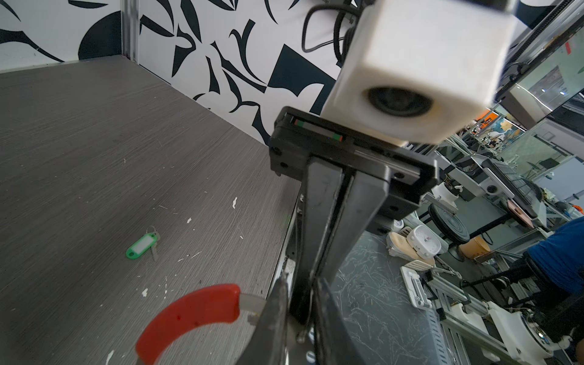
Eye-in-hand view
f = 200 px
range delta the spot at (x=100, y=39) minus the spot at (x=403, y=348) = 14.7cm.
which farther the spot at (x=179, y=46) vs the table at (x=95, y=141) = The spot at (x=179, y=46).
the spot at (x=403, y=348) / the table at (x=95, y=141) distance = 81.3cm.
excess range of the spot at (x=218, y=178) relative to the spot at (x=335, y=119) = 41.7cm.
